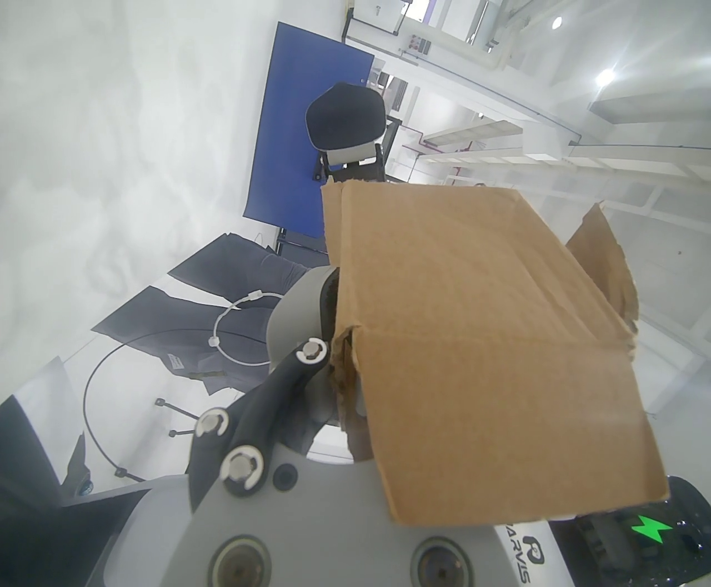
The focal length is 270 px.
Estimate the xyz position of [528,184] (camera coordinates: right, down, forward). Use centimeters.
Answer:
(426.4, -253.5, 602.2)

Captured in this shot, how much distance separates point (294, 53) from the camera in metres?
0.49

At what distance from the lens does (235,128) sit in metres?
0.41

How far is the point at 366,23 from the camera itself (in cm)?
496.7

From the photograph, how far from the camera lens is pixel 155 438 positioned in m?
1.89

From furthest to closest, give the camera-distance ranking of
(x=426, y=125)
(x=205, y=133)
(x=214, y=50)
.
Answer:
1. (x=426, y=125)
2. (x=205, y=133)
3. (x=214, y=50)

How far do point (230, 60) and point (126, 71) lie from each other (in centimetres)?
19.9

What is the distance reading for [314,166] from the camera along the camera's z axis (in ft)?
1.98

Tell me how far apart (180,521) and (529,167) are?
316.09 inches

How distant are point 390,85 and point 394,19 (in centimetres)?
149.6

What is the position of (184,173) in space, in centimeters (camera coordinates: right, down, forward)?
(-18.7, -13.9, 29.9)

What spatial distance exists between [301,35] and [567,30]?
676.1 cm

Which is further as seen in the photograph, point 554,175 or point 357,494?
point 554,175

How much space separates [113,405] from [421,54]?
7.10m

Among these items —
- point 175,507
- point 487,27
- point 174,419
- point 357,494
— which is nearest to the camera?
point 357,494

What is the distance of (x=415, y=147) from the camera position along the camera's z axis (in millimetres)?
7085

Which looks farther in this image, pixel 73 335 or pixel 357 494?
pixel 73 335

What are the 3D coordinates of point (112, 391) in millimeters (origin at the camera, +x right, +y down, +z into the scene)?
(-1220, 509, 1325)

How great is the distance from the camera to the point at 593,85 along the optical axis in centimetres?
421.9

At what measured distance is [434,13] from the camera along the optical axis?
5055 millimetres

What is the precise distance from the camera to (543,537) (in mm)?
324

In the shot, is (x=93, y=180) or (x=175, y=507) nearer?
(x=93, y=180)

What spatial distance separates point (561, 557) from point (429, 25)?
7.43 meters
